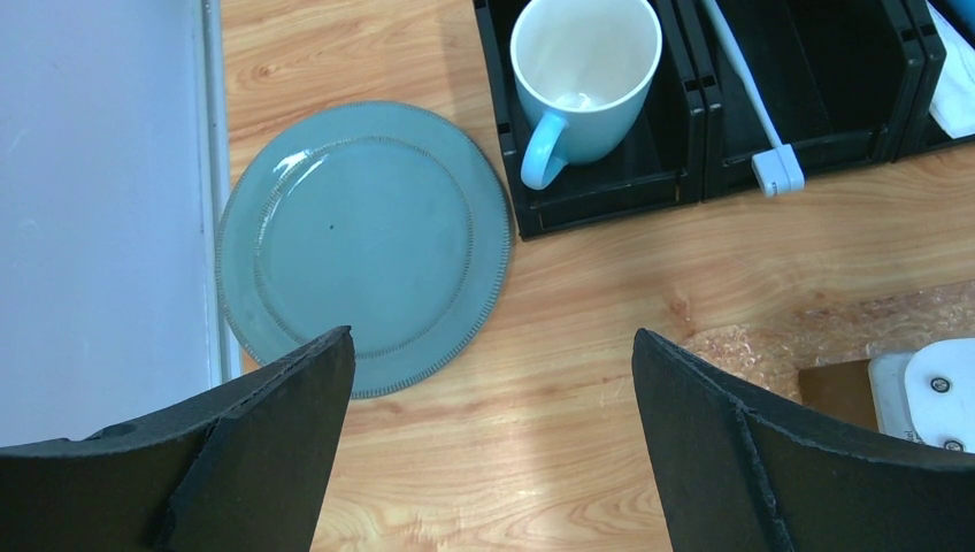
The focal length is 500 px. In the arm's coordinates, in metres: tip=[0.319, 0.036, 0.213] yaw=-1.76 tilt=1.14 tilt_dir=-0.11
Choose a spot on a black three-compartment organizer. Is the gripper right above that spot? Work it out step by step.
Black three-compartment organizer: pixel (599, 207)
Spot straight below the gripper: (540, 374)
Gap right in the image ≈ 0.043 m
Gap up in the image ≈ 0.106 m
Image right, in the arm's axes = (cos(yaw), sin(yaw)) = (cos(-1.76), sin(-1.76)) = (-0.188, -0.982)
Image up, in the arm's axes = (-sin(yaw), cos(yaw)) = (0.982, -0.188)
Move = gap right × image right + gap up × image up = 0.043 × (-0.188, -0.982) + 0.106 × (0.982, -0.188) = (0.096, -0.062) m
Target = tip + move = (0.319, 0.036) + (0.096, -0.062) = (0.415, -0.026) m
Distance to move = √(0.096² + (-0.062)²) = 0.114 m
Lined up (within 0.02 m)? 0.114 ≥ 0.02, so no
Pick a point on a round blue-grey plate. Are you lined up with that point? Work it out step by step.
Round blue-grey plate: pixel (361, 246)
Spot straight below the gripper: (540, 374)
Gap right in the image ≈ -0.131 m
Gap up in the image ≈ 0.093 m
Image right, in the arm's axes = (cos(yaw), sin(yaw)) = (cos(-1.76), sin(-1.76)) = (-0.188, -0.982)
Image up, in the arm's axes = (-sin(yaw), cos(yaw)) = (0.982, -0.188)
Move = gap right × image right + gap up × image up = -0.131 × (-0.188, -0.982) + 0.093 × (0.982, -0.188) = (0.116, 0.111) m
Target = tip + move = (0.319, 0.036) + (0.116, 0.111) = (0.435, 0.147) m
Distance to move = √(0.116² + 0.111²) = 0.161 m
Lined up (within 0.02 m)? 0.161 ≥ 0.02, so no
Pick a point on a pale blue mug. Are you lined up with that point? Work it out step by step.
Pale blue mug: pixel (586, 59)
Spot straight below the gripper: (540, 374)
Gap right in the image ≈ 0.037 m
Gap up in the image ≈ 0.204 m
Image right, in the arm's axes = (cos(yaw), sin(yaw)) = (cos(-1.76), sin(-1.76)) = (-0.188, -0.982)
Image up, in the arm's axes = (-sin(yaw), cos(yaw)) = (0.982, -0.188)
Move = gap right × image right + gap up × image up = 0.037 × (-0.188, -0.982) + 0.204 × (0.982, -0.188) = (0.193, -0.075) m
Target = tip + move = (0.319, 0.036) + (0.193, -0.075) = (0.512, -0.039) m
Distance to move = √(0.193² + (-0.075)²) = 0.207 m
Lined up (within 0.02 m)? 0.207 ≥ 0.02, so no
